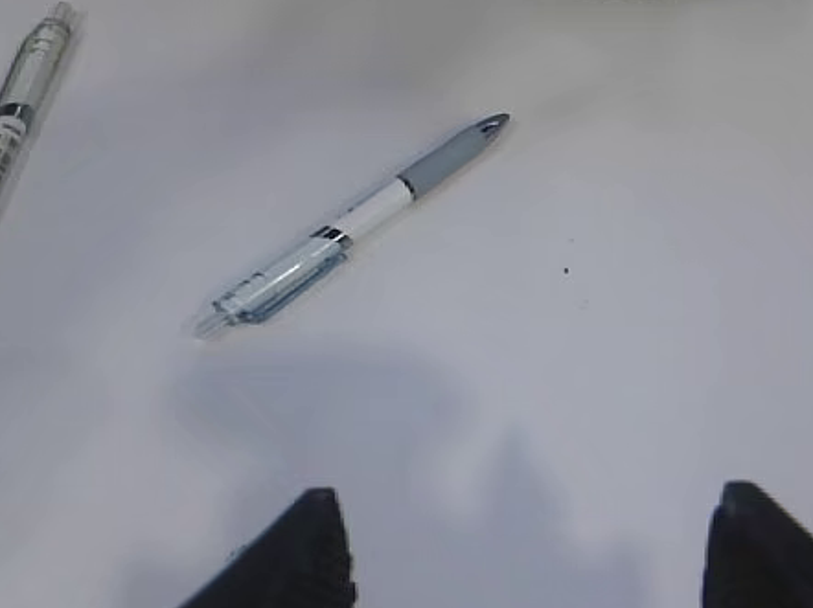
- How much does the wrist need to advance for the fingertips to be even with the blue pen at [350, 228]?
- ~8.7 in
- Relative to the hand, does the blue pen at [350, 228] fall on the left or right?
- left
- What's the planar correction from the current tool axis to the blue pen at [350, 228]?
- left by 2.4 in and down by 1.4 in
